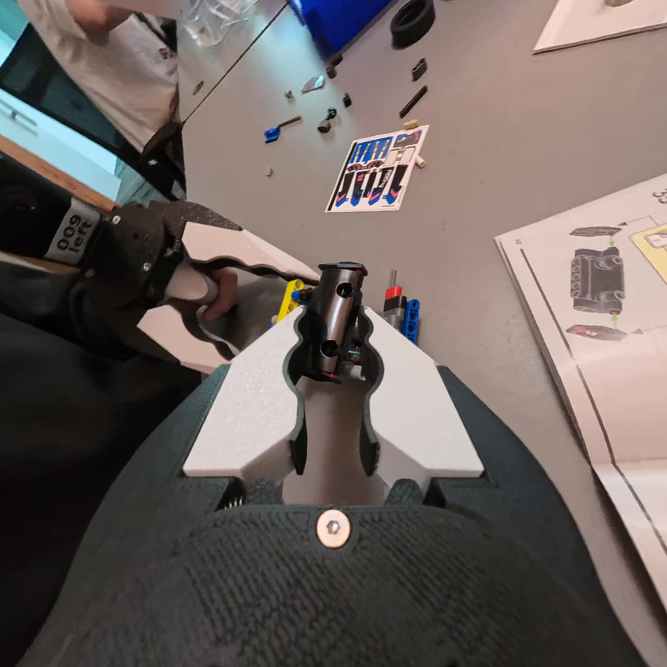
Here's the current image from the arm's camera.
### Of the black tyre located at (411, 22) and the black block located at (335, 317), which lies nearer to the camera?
the black block

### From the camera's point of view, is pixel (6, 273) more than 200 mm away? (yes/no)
yes

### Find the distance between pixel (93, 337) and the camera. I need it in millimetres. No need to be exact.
roughly 318 mm

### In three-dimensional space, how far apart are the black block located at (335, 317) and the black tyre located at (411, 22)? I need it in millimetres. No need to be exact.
roughly 331 mm

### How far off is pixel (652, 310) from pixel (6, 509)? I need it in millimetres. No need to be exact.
roughly 399 mm

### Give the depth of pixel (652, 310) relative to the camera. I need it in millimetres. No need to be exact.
roughly 126 mm

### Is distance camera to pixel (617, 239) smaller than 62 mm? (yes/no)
no

